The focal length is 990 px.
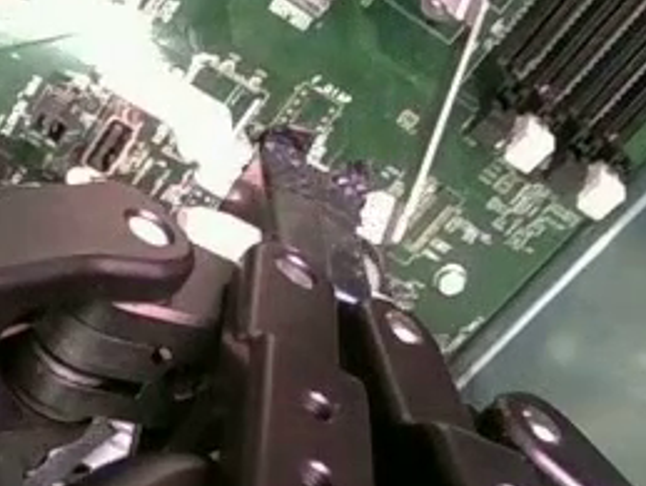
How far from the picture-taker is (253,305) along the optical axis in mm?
109

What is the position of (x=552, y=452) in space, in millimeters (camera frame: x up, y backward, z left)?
(-24, -118, -26)

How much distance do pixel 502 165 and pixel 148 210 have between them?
128mm

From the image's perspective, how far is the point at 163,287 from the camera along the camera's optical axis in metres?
0.11

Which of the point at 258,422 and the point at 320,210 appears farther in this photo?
the point at 320,210

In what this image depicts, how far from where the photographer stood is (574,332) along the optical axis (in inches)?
9.00

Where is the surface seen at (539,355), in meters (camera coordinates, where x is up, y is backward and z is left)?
(-0.026, -0.234, -0.049)

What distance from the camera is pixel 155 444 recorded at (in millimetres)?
114

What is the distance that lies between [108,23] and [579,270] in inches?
4.75

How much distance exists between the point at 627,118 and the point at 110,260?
14.9 centimetres

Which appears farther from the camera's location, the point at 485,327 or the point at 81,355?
the point at 485,327

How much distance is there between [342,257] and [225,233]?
0.66 inches

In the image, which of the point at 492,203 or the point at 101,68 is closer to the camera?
the point at 101,68

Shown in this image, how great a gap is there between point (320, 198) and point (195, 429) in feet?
0.19

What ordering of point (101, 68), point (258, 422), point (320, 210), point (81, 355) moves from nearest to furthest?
point (258, 422) → point (81, 355) → point (320, 210) → point (101, 68)

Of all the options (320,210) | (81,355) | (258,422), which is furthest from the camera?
(320,210)

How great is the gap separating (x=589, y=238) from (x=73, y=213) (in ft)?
0.51

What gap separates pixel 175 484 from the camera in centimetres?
8.4

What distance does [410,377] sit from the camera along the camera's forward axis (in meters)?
0.12

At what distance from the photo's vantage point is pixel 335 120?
0.721 feet

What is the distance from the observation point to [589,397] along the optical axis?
8.41 inches

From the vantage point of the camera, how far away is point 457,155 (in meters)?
0.23

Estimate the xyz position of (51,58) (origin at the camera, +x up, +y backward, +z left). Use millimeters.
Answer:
(39, -205, 57)
